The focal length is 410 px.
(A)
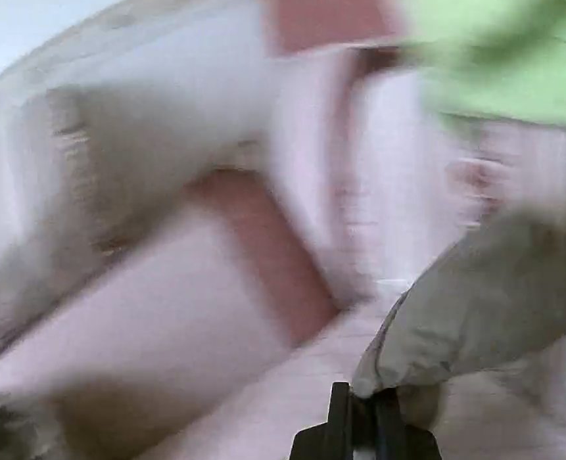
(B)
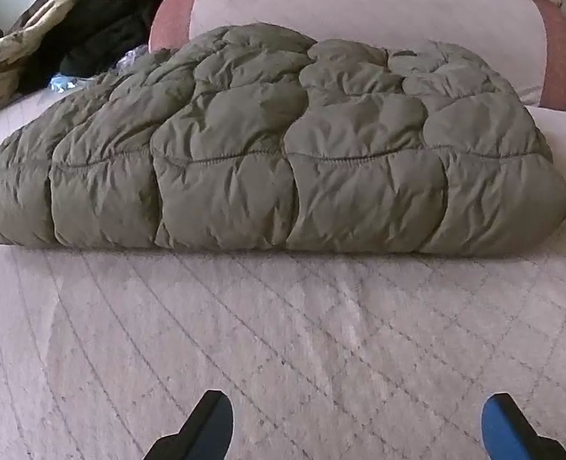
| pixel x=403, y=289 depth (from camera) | 27.5 cm |
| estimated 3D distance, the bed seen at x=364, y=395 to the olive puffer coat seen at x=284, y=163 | 15.3 cm |
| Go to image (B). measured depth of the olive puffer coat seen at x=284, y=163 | 26.4 cm |
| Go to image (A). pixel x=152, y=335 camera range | 51.4 cm |
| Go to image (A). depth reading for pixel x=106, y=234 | 52.6 cm |
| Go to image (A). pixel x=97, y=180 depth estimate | 50.0 cm |
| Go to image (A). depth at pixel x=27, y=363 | 49.0 cm |
